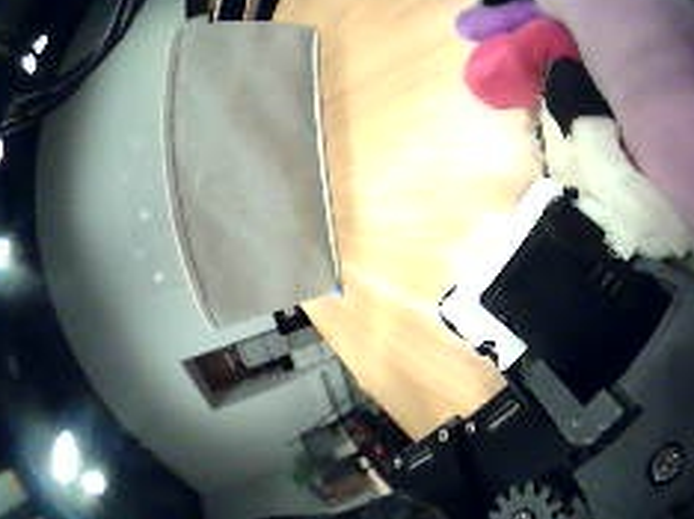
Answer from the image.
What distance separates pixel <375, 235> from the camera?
Depth: 18.4cm.
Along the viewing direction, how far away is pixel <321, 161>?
23.3cm.
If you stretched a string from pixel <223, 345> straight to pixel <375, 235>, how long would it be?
It comes to 299.6cm.
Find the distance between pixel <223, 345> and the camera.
It's roughly 251.7cm from the lens.
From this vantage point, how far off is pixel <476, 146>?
Roughly 8.3cm.
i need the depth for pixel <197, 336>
235.9cm from the camera.
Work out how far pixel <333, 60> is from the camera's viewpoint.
Around 16.9cm.
